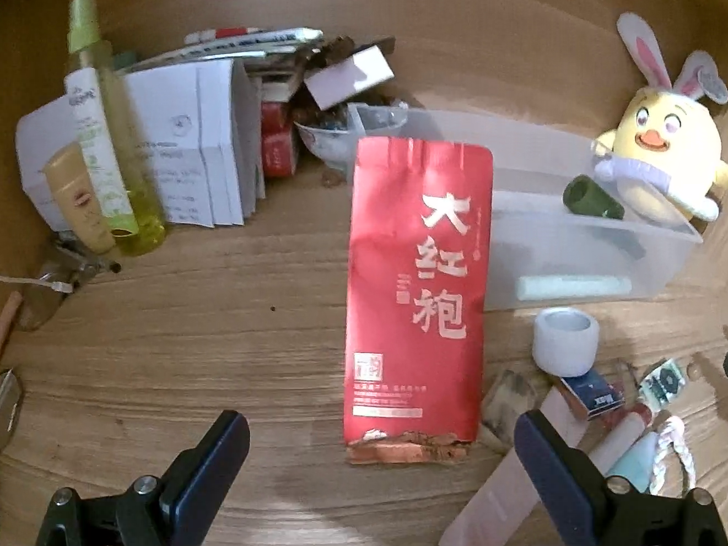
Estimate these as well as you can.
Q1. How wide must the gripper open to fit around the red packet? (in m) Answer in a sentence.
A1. From the image, the width of the red packet is estimated at 0.054 meters.

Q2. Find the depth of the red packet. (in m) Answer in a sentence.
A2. Relative to the camera, the red packet sits at a depth of 0.120 meters.

